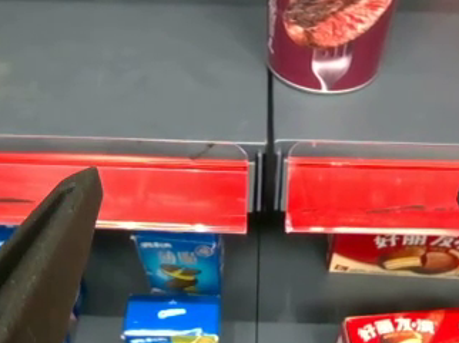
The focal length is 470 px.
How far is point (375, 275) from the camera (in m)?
0.61
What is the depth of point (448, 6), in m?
0.31
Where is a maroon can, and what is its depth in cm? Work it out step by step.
Position in the image: (335, 14)
Edge pixels: (268, 17), (389, 17)
Apparent size = 389 - 268 = 121 px
Real size: about 6.1 cm
Depth = focal length * real size / apparent size = 470 * 6.1 / 121 = 23.7 cm
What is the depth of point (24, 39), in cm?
29.6
